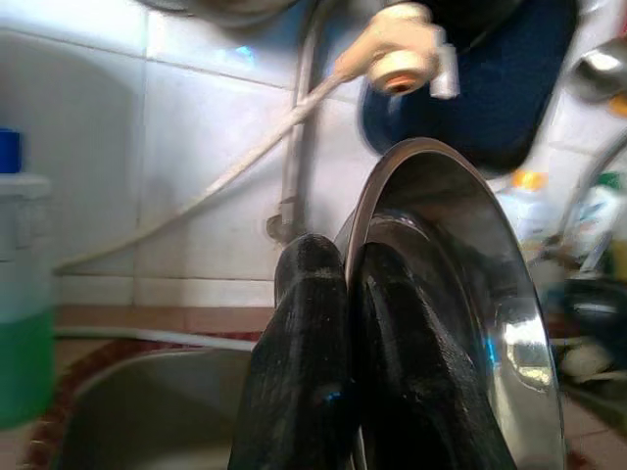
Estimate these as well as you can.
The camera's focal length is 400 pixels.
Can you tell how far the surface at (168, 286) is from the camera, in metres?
0.461 m from the camera.
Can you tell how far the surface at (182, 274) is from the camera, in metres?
0.464 m from the camera.
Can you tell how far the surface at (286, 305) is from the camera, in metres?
0.071 m from the camera.
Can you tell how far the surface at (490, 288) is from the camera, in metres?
0.218 m from the camera.
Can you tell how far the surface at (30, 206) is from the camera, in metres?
0.242 m from the camera.
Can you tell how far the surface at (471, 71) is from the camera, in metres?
0.465 m from the camera.
